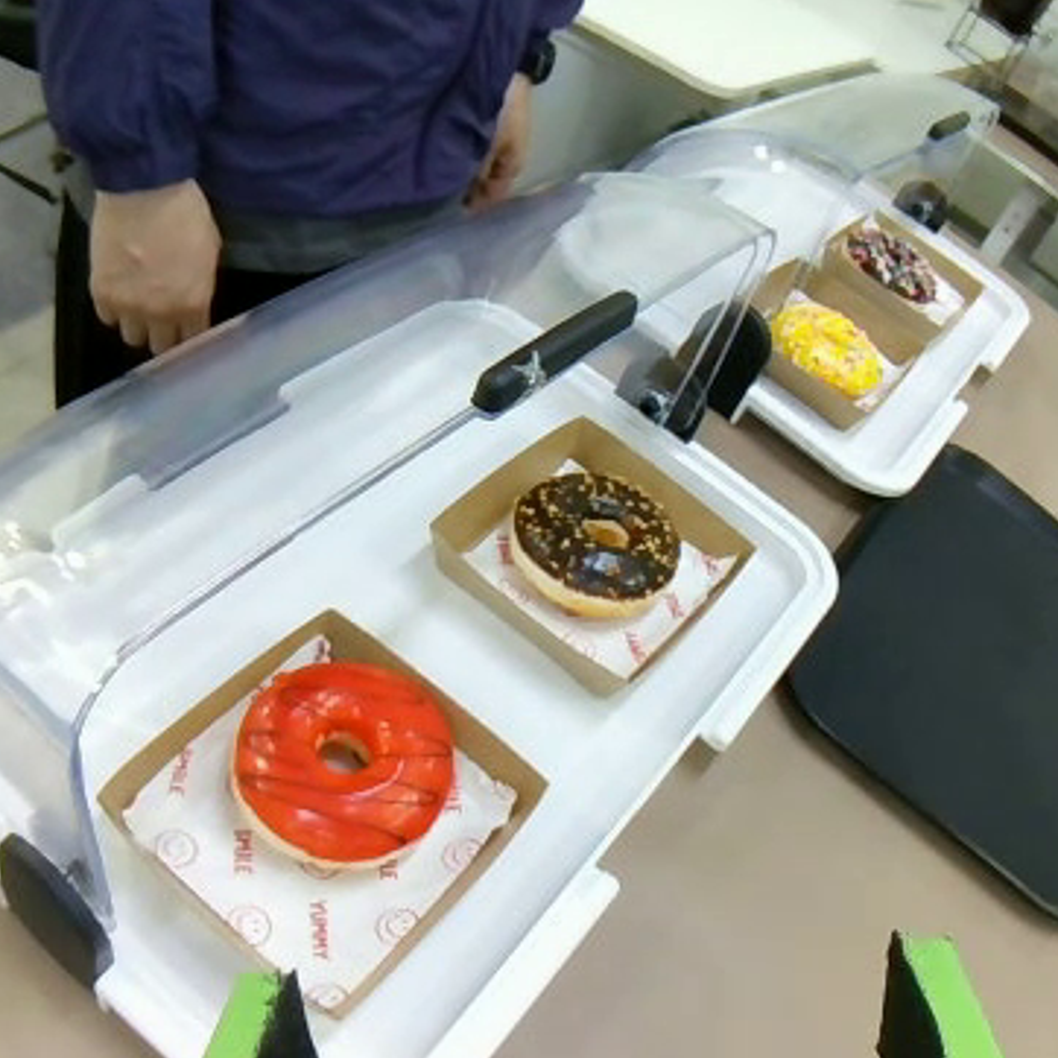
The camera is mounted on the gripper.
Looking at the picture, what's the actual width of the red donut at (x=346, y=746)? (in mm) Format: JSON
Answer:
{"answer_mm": 91}
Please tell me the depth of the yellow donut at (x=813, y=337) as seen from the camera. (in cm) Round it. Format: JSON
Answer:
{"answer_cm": 74}
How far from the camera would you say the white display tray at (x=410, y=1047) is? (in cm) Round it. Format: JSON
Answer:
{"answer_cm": 40}
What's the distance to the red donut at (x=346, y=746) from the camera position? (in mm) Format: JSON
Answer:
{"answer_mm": 443}
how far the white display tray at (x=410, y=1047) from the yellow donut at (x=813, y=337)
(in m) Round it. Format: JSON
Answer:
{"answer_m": 0.58}
